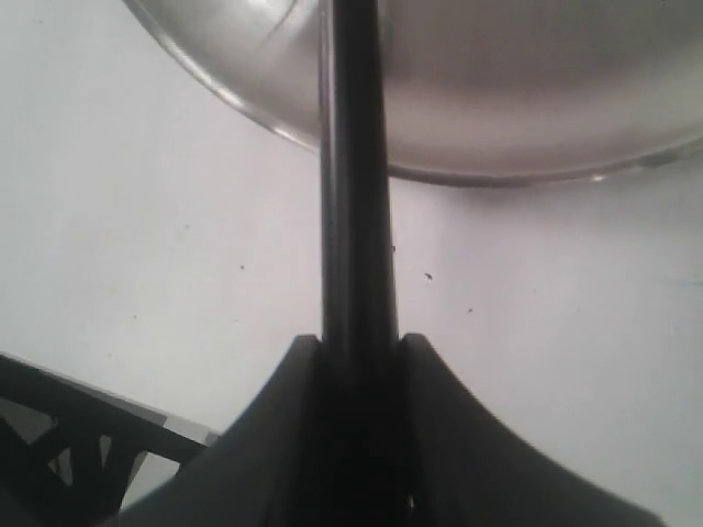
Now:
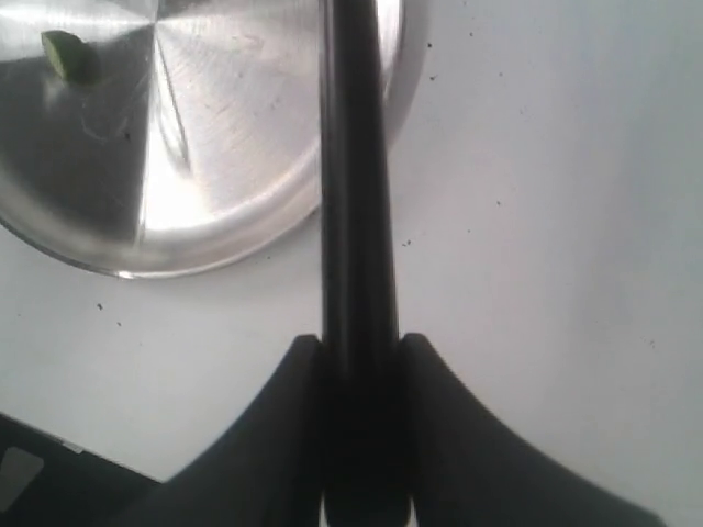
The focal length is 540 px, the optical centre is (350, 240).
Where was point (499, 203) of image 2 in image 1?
out of view
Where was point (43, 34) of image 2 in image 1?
out of view
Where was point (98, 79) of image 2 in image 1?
out of view
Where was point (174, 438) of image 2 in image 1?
hidden
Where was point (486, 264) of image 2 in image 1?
out of view
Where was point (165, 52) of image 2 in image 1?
out of view
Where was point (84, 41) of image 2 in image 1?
out of view
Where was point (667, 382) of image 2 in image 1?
out of view
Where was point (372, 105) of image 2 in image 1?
moved
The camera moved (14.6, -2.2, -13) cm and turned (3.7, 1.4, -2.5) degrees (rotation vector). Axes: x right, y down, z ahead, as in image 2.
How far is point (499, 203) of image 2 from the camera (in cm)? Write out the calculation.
Same point in image 1: out of view, so can't triangulate
Estimated depth ≈ 26.8 cm
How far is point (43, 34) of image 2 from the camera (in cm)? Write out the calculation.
Same point in image 1: out of view, so can't triangulate
Estimated depth ≈ 29.2 cm
